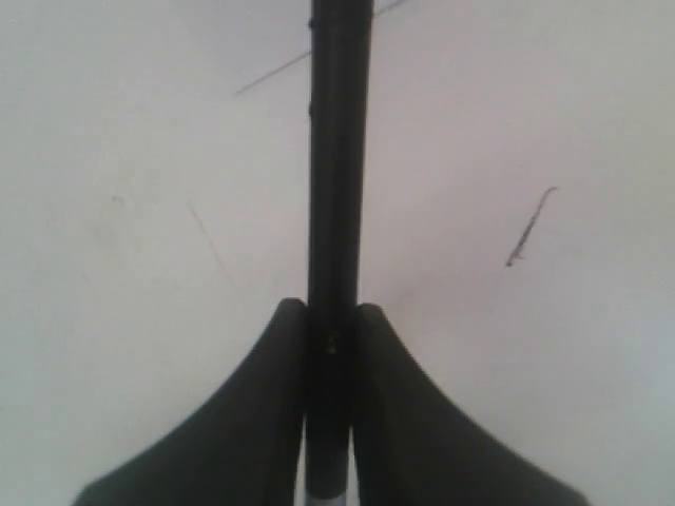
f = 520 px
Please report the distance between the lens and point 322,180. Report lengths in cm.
~10.0 cm
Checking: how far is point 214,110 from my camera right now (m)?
~0.154 m
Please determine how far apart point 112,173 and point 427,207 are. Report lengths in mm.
~101 mm
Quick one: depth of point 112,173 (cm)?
~15.6 cm
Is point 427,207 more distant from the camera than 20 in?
No
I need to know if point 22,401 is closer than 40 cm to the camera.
Yes
